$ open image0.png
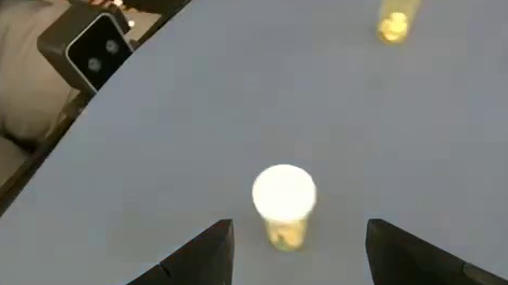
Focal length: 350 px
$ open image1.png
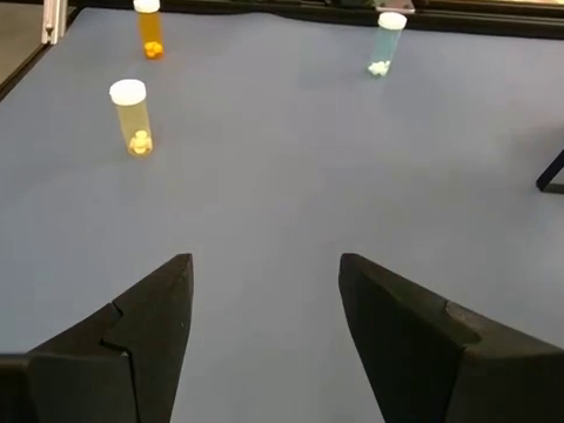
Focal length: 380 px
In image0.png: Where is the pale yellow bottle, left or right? right
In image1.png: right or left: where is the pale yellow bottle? left
